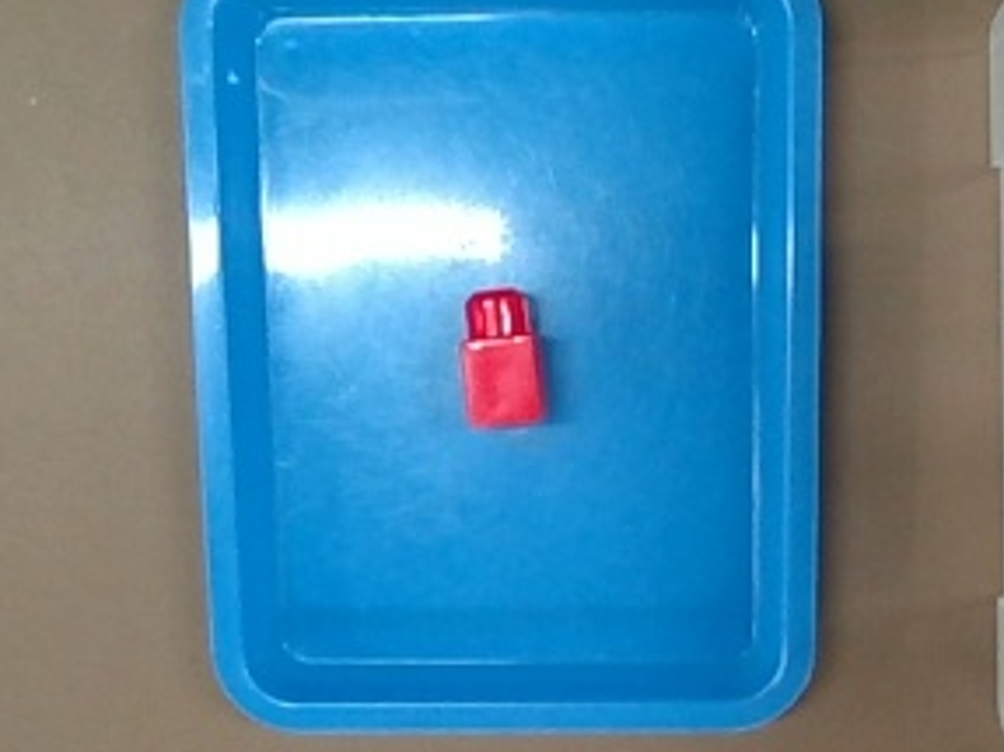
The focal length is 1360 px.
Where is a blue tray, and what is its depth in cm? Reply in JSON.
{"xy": [435, 124], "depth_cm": 58.2}
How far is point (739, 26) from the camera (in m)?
0.574
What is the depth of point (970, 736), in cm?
62.7
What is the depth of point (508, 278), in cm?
59.3
